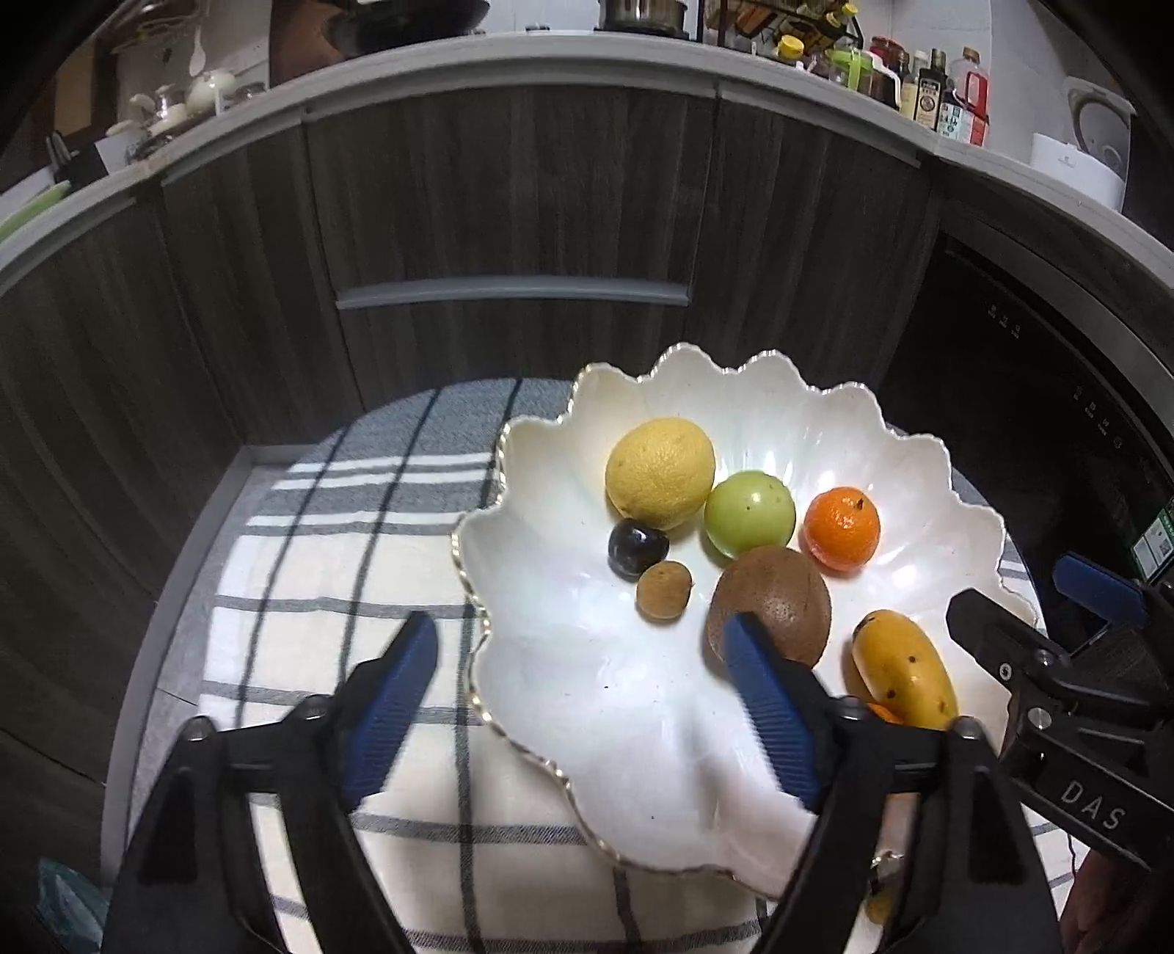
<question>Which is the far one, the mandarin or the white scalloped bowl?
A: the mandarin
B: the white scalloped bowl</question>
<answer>A</answer>
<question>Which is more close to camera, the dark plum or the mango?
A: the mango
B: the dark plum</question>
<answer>A</answer>
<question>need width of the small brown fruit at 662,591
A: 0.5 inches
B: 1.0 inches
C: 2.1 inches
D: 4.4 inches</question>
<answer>B</answer>
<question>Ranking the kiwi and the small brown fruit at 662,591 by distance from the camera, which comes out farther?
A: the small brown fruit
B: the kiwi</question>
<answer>A</answer>
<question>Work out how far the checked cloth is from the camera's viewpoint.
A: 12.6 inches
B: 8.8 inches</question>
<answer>B</answer>
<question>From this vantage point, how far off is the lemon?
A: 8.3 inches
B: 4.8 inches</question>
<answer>A</answer>
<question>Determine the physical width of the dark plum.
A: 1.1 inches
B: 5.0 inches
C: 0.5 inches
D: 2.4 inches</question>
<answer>A</answer>
